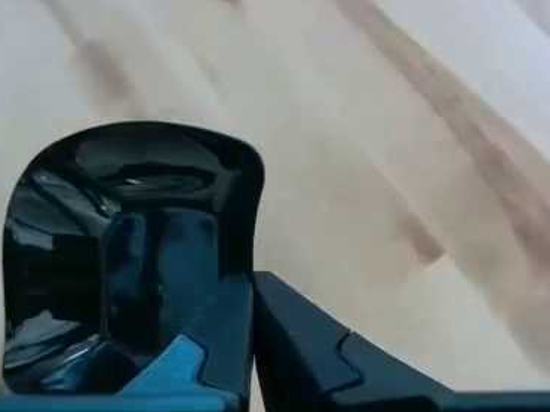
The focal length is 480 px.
Input: Which is the far one, the spot at pixel (x=432, y=20) or the glossy black mini plate at pixel (x=120, y=248)? Use a full sentence.
Output: Measured from the camera, the farther of the spot at pixel (x=432, y=20) and the glossy black mini plate at pixel (x=120, y=248) is the spot at pixel (x=432, y=20).
Input: From the camera's point of view, is the spot at pixel (x=547, y=359) more than 0.08 meters away? True or false?
Output: true
Input: Relative to the camera, is the spot at pixel (x=74, y=46) nearer than the spot at pixel (x=180, y=208)? True or false?
Output: false
Input: Looking at this photo, what's the depth of the spot at pixel (x=420, y=101), in m? Round it. Use a full sentence.
Output: Measured from the camera, the spot at pixel (x=420, y=101) is 0.21 meters away.
Input: Range to the spot at pixel (x=270, y=267), in m? Round it. Use a full sentence.
Output: Along the camera's viewing axis, the spot at pixel (x=270, y=267) is 0.21 meters out.
Input: Could you estimate how far the spot at pixel (x=252, y=60) is from the camera, in m? Round it. Use a full sentence.
Output: The camera is separated from the spot at pixel (x=252, y=60) by 0.22 meters.
